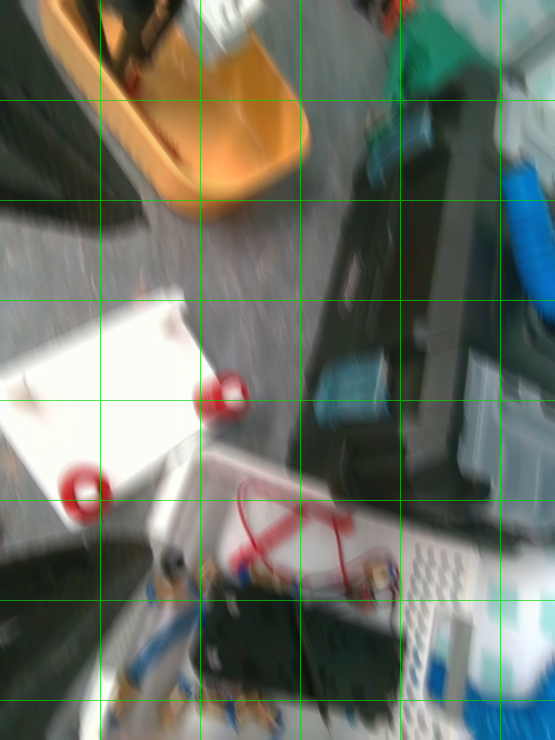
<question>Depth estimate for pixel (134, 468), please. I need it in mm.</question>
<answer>About 347 mm.</answer>
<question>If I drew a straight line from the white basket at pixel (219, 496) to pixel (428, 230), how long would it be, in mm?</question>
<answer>Somewhere around 275 mm.</answer>
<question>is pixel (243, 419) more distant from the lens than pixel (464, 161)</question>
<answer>yes</answer>
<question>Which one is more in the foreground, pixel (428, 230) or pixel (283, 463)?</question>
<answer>The closer one is pixel (428, 230).</answer>
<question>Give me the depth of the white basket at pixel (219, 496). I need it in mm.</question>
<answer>Around 386 mm.</answer>
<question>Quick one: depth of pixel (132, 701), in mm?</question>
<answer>That's 325 mm.</answer>
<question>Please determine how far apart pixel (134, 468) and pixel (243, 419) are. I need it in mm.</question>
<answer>They're about 107 mm apart.</answer>
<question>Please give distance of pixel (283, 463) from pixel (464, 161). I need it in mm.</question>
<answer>The distance is about 296 mm.</answer>
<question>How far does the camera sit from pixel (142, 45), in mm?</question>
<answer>That's 351 mm.</answer>
